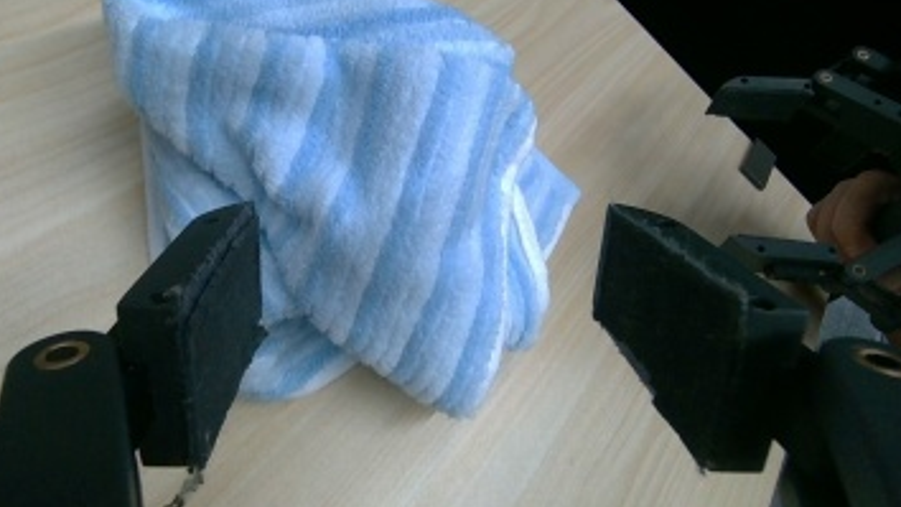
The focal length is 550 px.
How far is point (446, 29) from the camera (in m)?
0.174
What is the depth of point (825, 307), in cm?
34.9
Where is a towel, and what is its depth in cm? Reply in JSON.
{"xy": [352, 169], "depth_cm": 16.8}
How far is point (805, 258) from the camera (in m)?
0.234
